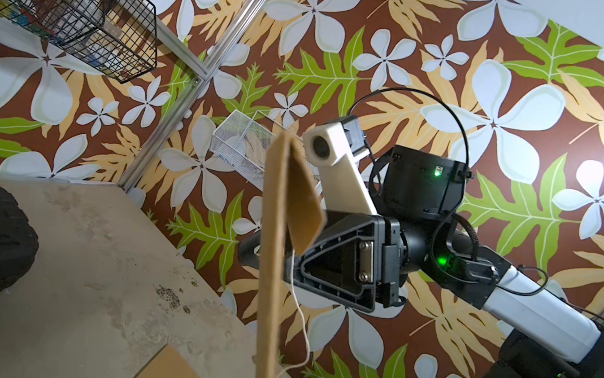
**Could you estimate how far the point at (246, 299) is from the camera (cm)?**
77.4 cm

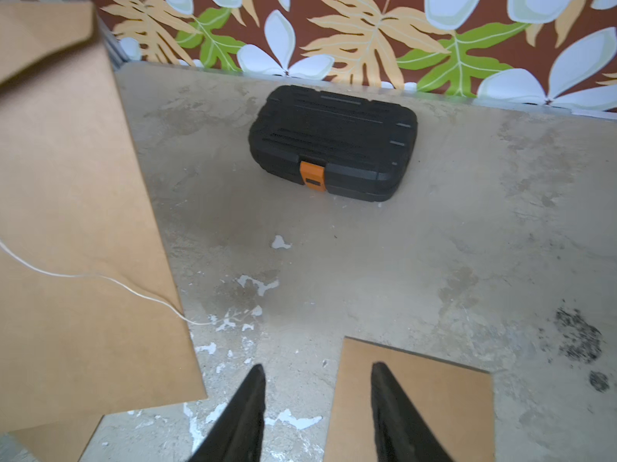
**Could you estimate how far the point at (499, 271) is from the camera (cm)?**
34.1 cm

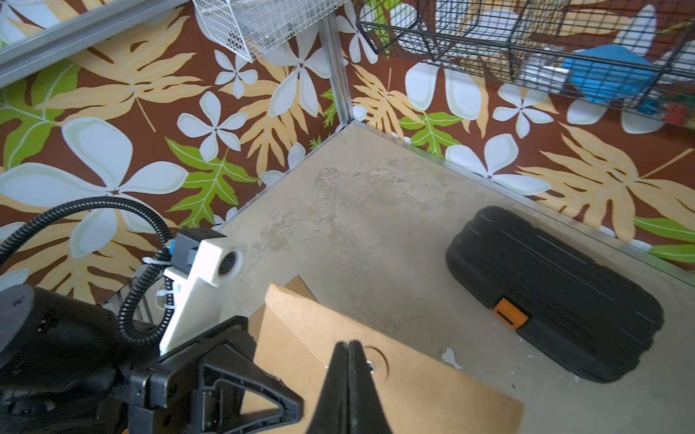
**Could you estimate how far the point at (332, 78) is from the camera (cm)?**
73.6 cm

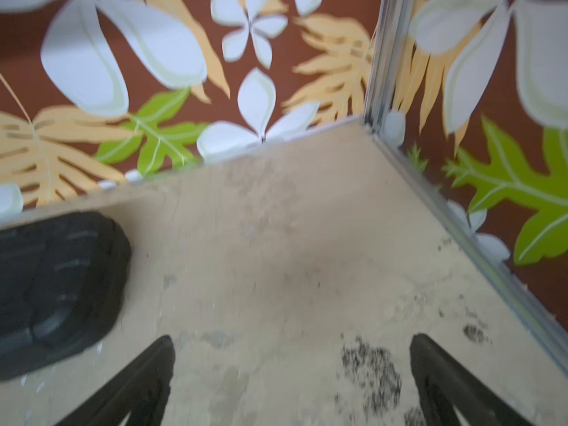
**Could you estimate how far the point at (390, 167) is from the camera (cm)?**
37.2 cm

